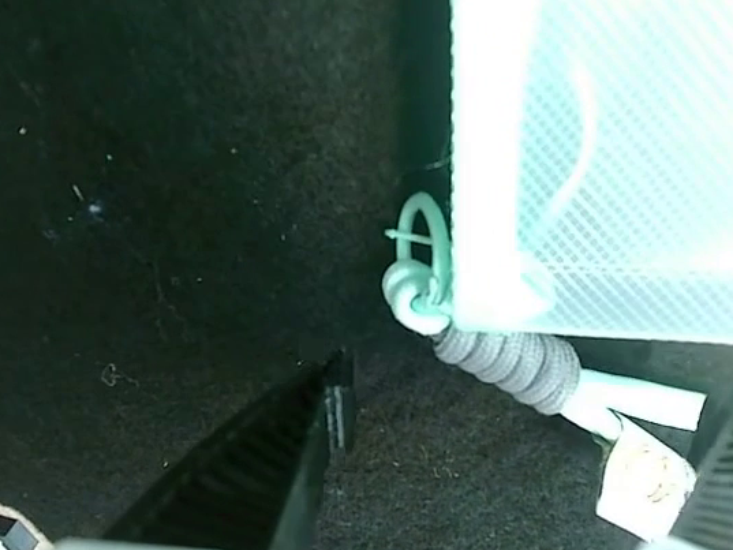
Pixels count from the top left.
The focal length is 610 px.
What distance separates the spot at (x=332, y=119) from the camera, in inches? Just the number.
4.8

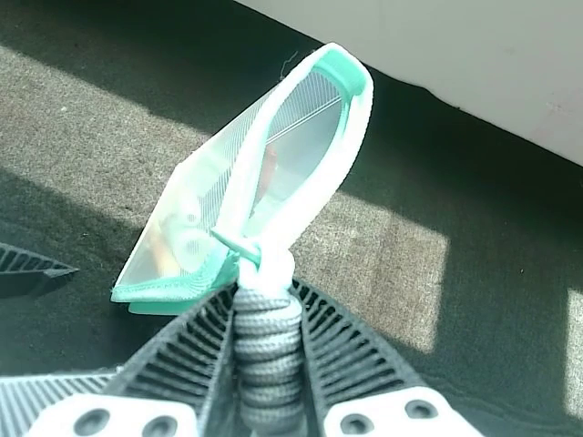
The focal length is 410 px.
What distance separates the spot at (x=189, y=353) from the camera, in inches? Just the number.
3.7

